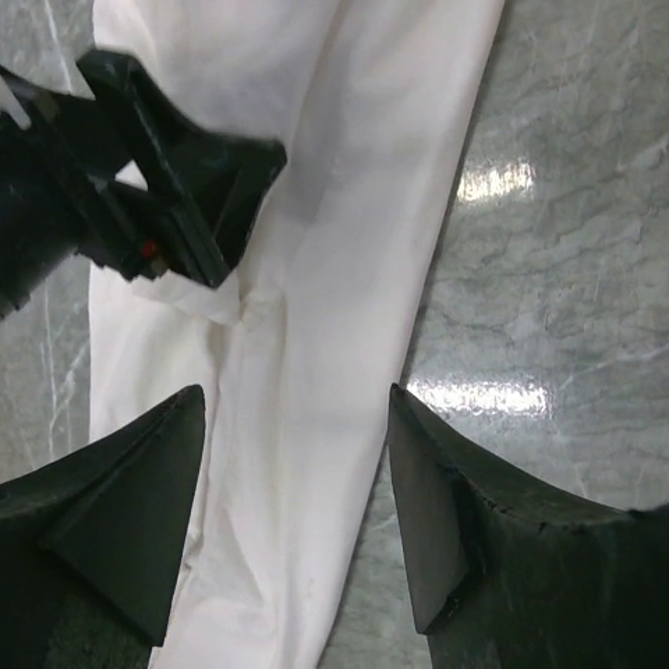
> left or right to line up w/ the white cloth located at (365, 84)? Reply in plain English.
Confirmed: right.
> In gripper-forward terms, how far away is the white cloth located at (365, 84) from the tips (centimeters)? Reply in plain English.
16.6 cm in the pointing direction.
